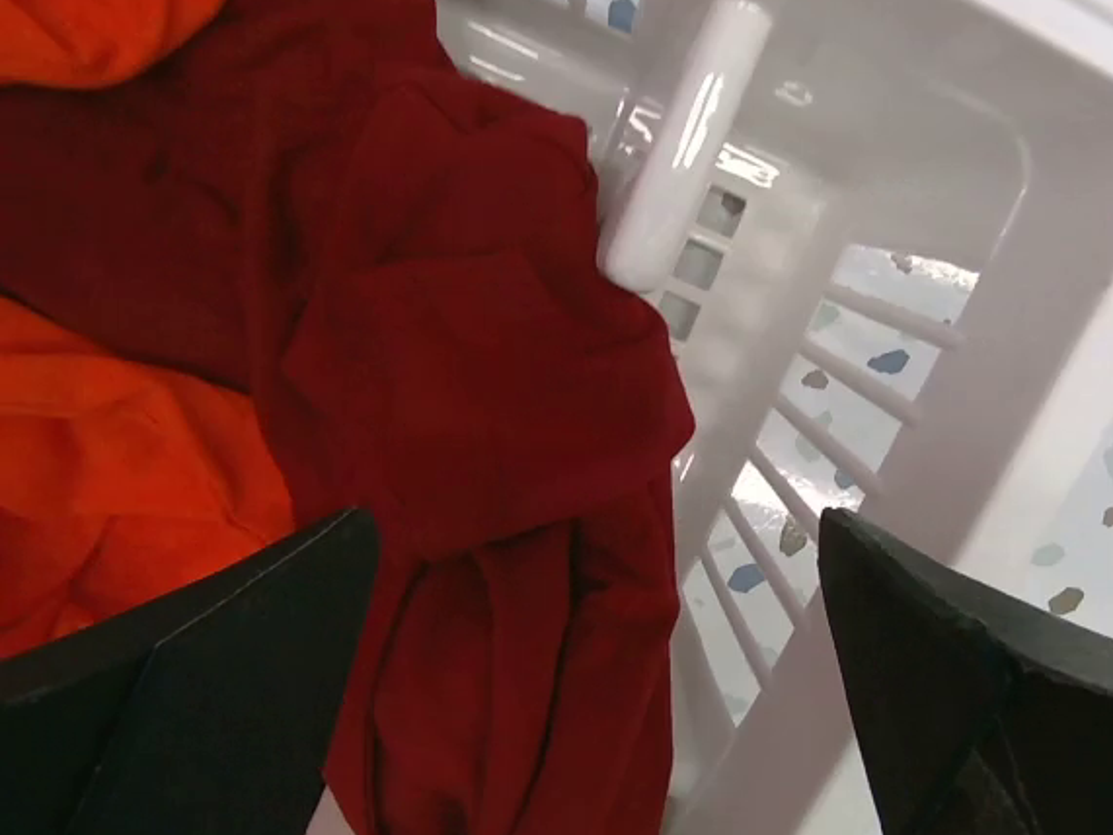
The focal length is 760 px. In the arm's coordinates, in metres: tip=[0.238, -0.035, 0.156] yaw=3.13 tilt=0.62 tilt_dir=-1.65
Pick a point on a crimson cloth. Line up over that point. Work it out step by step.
Crimson cloth: pixel (357, 246)
Spot straight below the gripper: (593, 447)
Offset right in the picture ≈ -0.059 m
Offset up in the picture ≈ 0.051 m
Picture right, in the arm's axes = (cos(yaw), sin(yaw)) = (cos(3.13), sin(3.13)) = (-1.000, 0.012)
Picture up, in the arm's axes = (-sin(yaw), cos(yaw)) = (-0.012, -1.000)
Move = offset right · picture right + offset up · picture up = -0.059 · (-1.000, 0.012) + 0.051 · (-0.012, -1.000) = (0.058, -0.052) m
Goal = tip + move = (0.238, -0.035) + (0.058, -0.052) = (0.296, -0.087) m
Length of the move = √(0.058² + (-0.052)²) = 0.078 m
Already lined up (within 0.02 m)? 0.078 ≥ 0.02, so no
